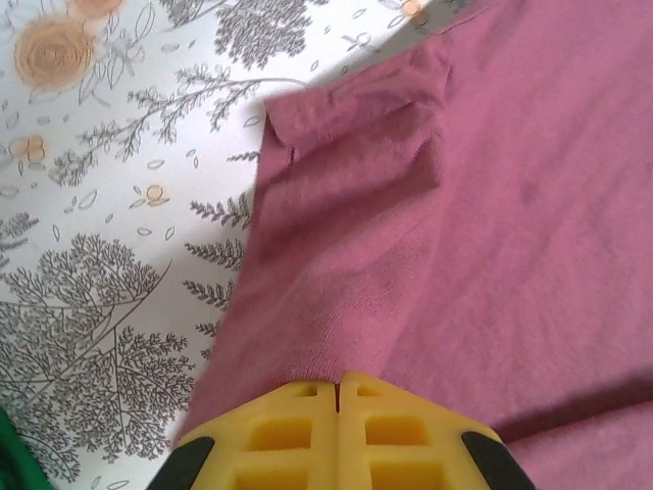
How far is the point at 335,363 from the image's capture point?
3.63 inches

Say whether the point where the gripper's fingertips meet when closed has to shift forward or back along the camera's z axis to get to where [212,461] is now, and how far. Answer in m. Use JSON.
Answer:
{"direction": "back", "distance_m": 0.035}

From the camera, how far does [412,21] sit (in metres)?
0.208

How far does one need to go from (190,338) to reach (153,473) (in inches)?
2.35

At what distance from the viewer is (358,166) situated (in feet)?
0.605

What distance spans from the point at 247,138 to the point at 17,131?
0.374ft

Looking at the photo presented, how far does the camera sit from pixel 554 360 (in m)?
0.179

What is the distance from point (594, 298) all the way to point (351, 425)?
16.9 centimetres

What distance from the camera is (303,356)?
0.303 ft

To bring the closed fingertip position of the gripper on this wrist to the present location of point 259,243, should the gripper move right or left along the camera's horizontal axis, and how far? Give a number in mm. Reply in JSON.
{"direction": "left", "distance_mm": 35}

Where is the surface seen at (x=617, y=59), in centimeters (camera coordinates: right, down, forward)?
(15.0, -9.7, 20.5)

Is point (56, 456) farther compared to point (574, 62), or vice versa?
point (574, 62)

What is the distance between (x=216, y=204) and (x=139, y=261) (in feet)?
0.148

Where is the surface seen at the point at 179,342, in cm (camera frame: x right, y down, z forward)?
(-6.9, 4.4, 18.1)

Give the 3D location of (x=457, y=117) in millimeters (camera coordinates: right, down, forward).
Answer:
(62, -62, 193)

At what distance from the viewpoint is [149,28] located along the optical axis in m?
0.205

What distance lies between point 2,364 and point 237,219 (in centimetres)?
12.4

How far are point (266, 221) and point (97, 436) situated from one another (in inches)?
4.80

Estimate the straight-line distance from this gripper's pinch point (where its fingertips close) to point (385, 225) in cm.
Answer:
5.6

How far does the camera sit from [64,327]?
181mm

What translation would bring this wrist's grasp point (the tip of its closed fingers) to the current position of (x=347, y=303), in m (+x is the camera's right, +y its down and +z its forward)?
(0.003, -0.018, 0.016)

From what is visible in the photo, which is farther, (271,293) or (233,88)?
(233,88)

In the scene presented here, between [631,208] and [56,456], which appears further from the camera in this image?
[631,208]

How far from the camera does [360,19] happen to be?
208 millimetres

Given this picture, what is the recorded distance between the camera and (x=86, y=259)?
0.186 meters
